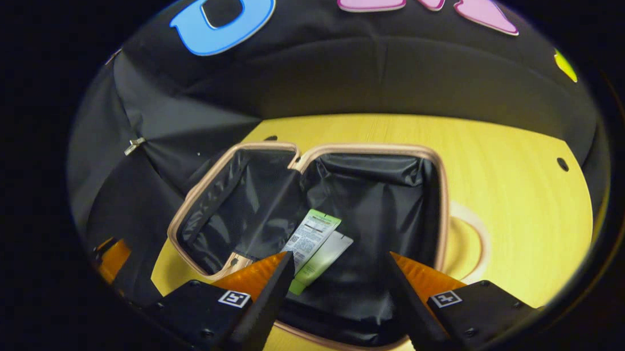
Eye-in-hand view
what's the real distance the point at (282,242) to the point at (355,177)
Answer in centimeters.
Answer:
17.6 centimetres.
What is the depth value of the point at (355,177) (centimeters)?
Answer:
31.9 centimetres.
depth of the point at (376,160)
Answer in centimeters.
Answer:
28.0 centimetres.
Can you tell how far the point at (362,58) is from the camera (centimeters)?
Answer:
29.4 centimetres.
